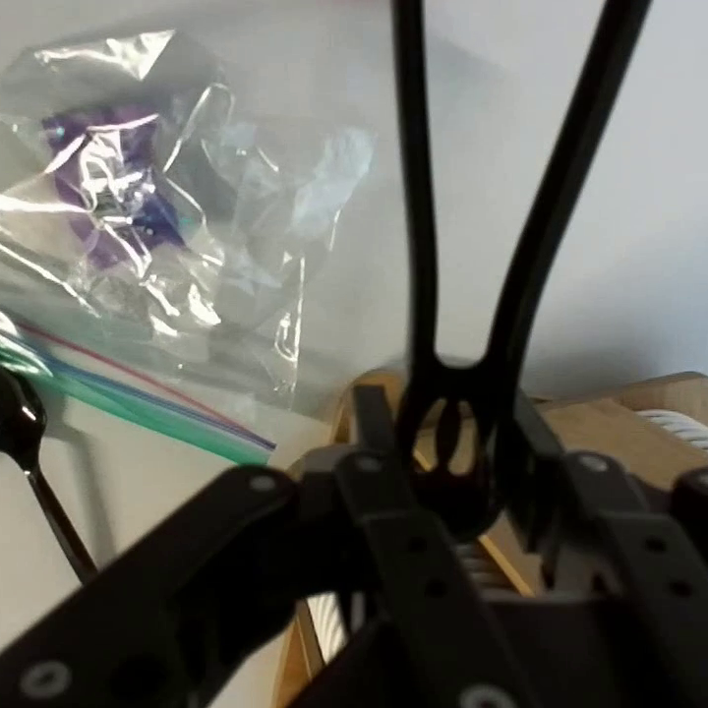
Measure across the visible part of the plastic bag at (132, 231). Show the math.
Physical size ~ 15.1 cm
Opposite edges: (60, 389), (214, 56)
Apparent size = sqrt((214 - 60)**2 + (389 - 56)**2) = 367 px
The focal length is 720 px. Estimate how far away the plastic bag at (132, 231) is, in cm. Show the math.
Depth = focal length * physical size / apparent size = 720 * 15.1 / 367 = 29.6 cm
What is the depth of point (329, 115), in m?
0.30
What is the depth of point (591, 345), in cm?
35.2
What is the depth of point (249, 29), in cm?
29.3
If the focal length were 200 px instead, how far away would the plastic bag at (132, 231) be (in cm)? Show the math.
Depth = focal length * physical size / apparent size = 200 * 15.1 / 367 = 8.2 cm
